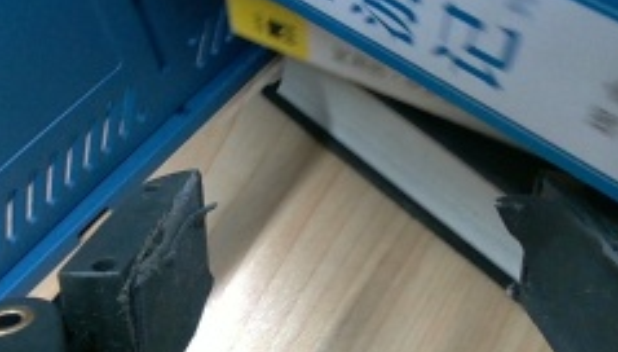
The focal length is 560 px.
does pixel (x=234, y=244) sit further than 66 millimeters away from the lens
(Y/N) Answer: Y
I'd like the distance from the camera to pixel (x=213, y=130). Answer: Around 169 millimeters.
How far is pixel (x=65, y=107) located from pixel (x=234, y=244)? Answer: Close to 52 millimeters.
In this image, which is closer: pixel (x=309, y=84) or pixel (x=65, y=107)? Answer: It's pixel (x=65, y=107).
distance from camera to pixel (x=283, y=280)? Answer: I'd say 141 millimeters.
